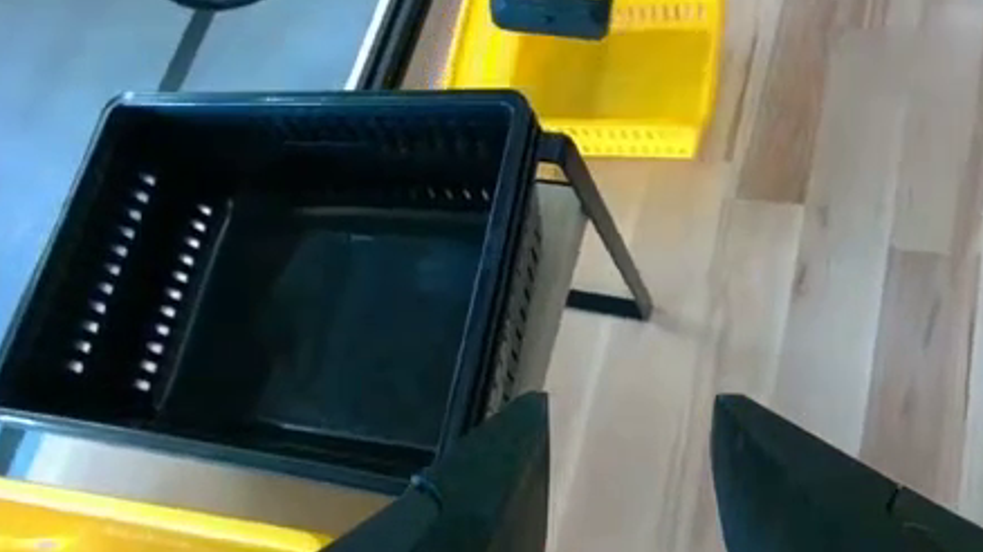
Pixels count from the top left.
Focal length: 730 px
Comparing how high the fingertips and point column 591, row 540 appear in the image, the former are higher.
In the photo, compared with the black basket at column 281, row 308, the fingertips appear lower.
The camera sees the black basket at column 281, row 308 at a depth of 11in.
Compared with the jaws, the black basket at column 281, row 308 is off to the left.
